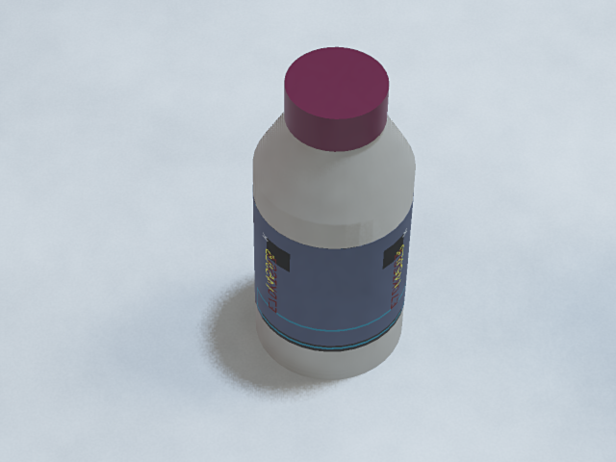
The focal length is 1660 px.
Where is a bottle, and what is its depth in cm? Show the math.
Position in the image: (332, 218)
Edges: (253, 213), (411, 213)
Apparent size = 411 − 253 = 158 px
Physical size ≈ 4.8 cm
Depth = focal length × physical size ÷ apparent size = 1660 × 4.8 ÷ 158 = 50.4 cm
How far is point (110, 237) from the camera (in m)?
0.58
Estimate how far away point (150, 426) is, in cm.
52.5
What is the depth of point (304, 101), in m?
0.47
